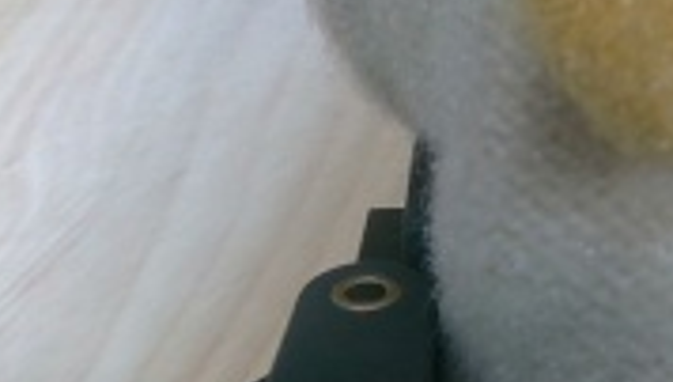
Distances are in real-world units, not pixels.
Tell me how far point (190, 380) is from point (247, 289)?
0.024 metres

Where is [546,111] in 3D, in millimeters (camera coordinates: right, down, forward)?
(16, -6, 59)

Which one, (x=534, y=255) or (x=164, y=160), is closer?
(x=534, y=255)

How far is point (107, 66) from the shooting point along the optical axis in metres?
0.221

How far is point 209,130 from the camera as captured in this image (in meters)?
0.215

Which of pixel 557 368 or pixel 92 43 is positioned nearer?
pixel 557 368

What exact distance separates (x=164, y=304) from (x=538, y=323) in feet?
0.506

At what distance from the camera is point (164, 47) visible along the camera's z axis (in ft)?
0.724

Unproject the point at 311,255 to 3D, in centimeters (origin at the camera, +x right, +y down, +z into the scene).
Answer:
(-0.5, 1.6, 20.6)

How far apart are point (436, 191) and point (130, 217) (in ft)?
0.496

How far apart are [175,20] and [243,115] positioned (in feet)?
0.101

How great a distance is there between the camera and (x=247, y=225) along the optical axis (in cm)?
20.9

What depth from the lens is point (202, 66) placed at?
0.219 meters

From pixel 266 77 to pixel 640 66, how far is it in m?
0.170

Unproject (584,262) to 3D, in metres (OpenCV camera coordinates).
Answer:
(0.019, 0.006, 0.061)

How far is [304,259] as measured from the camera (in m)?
0.207

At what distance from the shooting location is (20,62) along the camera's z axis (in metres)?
0.222

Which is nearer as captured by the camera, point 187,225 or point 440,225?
point 440,225

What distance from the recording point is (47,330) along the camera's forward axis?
0.684ft

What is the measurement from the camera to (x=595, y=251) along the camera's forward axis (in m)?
0.060
